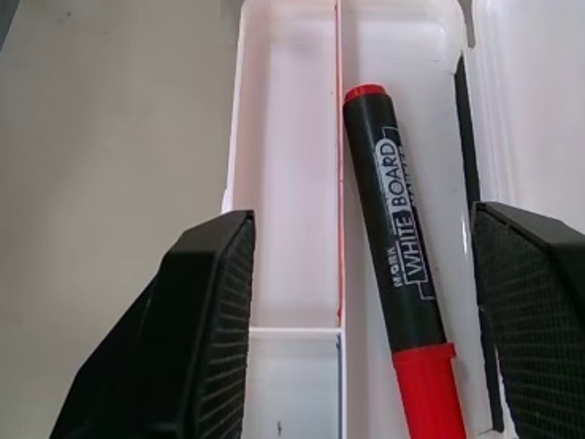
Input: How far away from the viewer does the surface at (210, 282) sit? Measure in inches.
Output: 3.0 inches.
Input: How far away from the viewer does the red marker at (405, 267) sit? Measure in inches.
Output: 7.8 inches.
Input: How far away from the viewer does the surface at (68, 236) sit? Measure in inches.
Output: 8.7 inches.
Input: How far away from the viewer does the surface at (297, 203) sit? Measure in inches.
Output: 8.7 inches.
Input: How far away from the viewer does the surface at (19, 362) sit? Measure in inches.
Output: 8.2 inches.
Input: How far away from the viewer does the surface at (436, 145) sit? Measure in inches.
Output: 8.9 inches.
